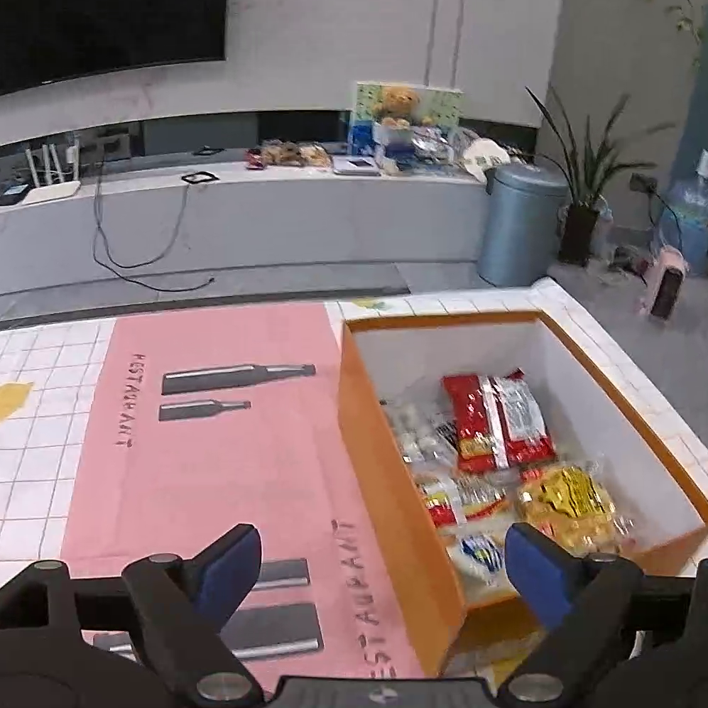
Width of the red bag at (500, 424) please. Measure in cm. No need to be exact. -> 8
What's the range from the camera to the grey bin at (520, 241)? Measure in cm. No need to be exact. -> 158
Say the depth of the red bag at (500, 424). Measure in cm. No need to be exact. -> 48
